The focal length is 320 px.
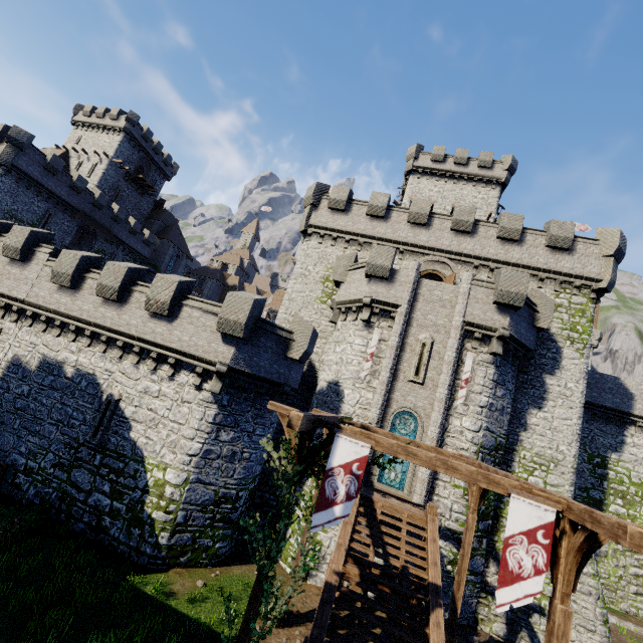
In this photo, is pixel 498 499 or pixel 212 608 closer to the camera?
pixel 212 608

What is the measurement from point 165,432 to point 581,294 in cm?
2485

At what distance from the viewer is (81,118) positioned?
4866 cm

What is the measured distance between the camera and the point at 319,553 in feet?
50.9

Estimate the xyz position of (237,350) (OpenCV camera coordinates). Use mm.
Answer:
(-3782, 1291, 14492)

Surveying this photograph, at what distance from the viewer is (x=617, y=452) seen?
2438 cm

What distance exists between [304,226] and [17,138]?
98.9ft

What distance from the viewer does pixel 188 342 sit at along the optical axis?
1477 centimetres

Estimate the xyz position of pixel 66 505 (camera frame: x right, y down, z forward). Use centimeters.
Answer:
(-1110, 804, 1402)

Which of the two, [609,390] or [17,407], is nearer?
[17,407]

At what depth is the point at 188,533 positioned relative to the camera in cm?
1361

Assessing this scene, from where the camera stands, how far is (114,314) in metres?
15.9

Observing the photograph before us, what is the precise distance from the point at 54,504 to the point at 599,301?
31210 millimetres

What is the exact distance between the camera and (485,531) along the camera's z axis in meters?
16.0

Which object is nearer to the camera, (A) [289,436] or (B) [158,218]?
(A) [289,436]

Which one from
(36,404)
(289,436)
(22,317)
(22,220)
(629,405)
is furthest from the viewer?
(22,220)

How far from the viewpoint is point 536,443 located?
1828 centimetres

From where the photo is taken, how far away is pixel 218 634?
1072cm

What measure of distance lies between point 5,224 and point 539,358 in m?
32.8

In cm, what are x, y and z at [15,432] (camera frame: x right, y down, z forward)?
(-1469, 533, 1544)

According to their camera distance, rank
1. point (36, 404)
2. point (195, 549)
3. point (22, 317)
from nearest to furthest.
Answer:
point (195, 549) → point (36, 404) → point (22, 317)

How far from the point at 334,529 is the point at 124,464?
10.2 meters

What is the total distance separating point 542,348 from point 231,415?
1847 centimetres
